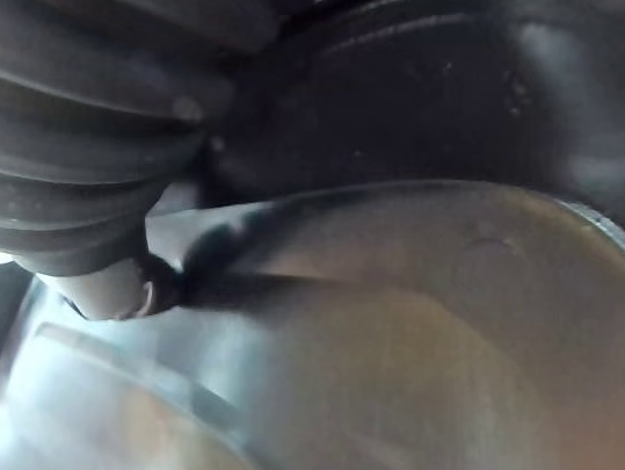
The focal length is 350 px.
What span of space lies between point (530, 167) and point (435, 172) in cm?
1.7

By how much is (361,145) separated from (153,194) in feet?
0.146

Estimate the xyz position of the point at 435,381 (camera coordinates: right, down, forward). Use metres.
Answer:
(0.023, 0.028, 0.070)

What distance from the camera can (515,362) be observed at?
2.63 inches

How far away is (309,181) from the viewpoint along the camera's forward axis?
0.279ft

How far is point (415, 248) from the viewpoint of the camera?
0.080 m

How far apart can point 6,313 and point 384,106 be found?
176 mm

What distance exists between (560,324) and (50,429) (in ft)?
0.450

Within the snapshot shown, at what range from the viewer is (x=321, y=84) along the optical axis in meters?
0.072

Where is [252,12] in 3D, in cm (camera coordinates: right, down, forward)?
(-0.9, -3.2, 5.0)

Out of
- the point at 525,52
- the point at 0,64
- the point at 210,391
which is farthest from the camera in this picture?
the point at 210,391

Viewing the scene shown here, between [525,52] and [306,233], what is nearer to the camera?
[525,52]

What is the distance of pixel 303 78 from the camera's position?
7.2 cm

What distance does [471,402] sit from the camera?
6.6cm

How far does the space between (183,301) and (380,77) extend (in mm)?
75

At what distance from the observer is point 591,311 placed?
0.212ft

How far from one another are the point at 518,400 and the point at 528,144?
4.7 centimetres

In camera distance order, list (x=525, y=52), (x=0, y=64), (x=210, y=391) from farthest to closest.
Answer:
(x=210, y=391) > (x=525, y=52) > (x=0, y=64)

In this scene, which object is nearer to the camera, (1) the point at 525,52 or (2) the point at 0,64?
(2) the point at 0,64

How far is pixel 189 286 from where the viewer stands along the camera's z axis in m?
0.098

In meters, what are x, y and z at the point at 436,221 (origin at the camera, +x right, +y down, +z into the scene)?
(0.027, -0.003, 0.080)

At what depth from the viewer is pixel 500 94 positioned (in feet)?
0.226

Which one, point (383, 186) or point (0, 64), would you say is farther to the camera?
point (383, 186)
